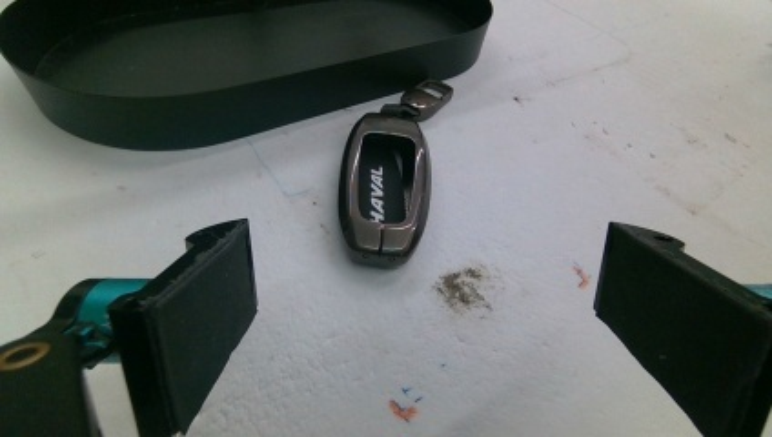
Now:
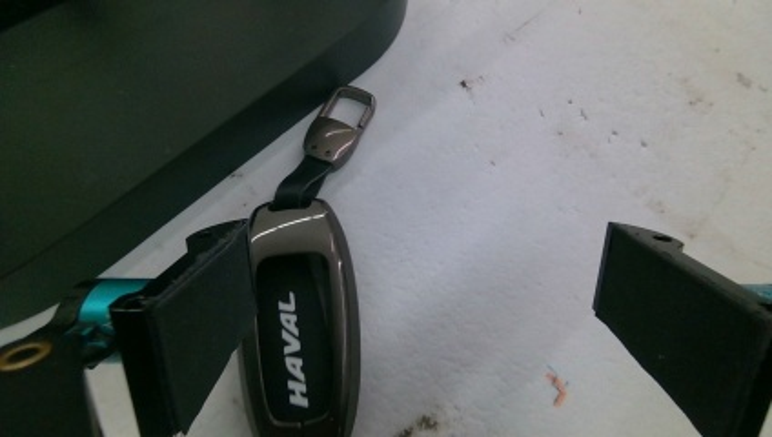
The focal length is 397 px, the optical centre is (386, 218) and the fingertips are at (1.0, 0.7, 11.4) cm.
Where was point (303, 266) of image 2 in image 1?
[393, 150]
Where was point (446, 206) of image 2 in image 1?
[499, 156]
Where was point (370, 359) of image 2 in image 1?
[431, 226]
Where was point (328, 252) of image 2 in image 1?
[417, 140]
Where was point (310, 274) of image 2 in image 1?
[394, 157]
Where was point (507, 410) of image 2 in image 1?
[538, 281]
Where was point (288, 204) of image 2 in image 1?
[390, 114]
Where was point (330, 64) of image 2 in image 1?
[422, 60]
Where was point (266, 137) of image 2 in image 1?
[356, 98]
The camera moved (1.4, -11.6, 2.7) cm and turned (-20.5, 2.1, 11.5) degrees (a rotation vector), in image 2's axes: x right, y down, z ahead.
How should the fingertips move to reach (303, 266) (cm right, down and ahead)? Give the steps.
Same point in image 1: (393, 150)
Lens distortion: small
Without the rotation = (393, 150) rotated by (20.5, -2.1, -11.5) degrees = (347, -11)
Shift in y = -11 − 266 = -277 px
Pixels from centre = -11 − 218 = -229 px
Depth = (focal length × move down − pixels from centre × move ahead) / shift = (397 × (-11.6) − (-229) × 2.7) / (-277) = (-4605.2 − (-618.3)) / (-277) = -3986.9 / (-277) = 14.4 cm
Right of the camera = (x − centre x) × depth / focal length = (303 − 386) × 14.4 / 397 = -3.0 cm
Down from the camera = (y − centre y) × depth / focal length = (266 − 218) × 14.4 / 397 = 1.7 cm
Offset = (right, down, depth) − fingertips = (-3.0, 1.7, 14.4) − (1.0, 0.7, 11.4) = (-4.0, 1.0, 3.0) cm
Between the fingers? no
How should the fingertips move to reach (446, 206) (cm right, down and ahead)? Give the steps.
Same point in image 1: (499, 156)
Lens distortion: small
Without the rotation = (499, 156) rotated by (20.5, -2.1, -11.5) degrees = (466, -27)
Shift in y = -27 − 206 = -233 px
Pixels from centre = -27 − 218 = -245 px
Depth = (focal length × move down − pixels from centre × move ahead) / shift = (397 × (-11.6) − (-245) × 2.7) / (-233) = (-4605.2 − (-661.5)) / (-233) = -3943.7 / (-233) = 16.9 cm
Right of the camera = (x − centre x) × depth / focal length = (446 − 386) × 16.9 / 397 = 2.6 cm
Down from the camera = (y − centre y) × depth / focal length = (206 − 218) × 16.9 / 397 = -0.5 cm
Offset = (right, down, depth) − fingertips = (2.6, -0.5, 16.9) − (1.0, 0.7, 11.4) = (1.6, -1.2, 5.5) cm
Between the fingers? no
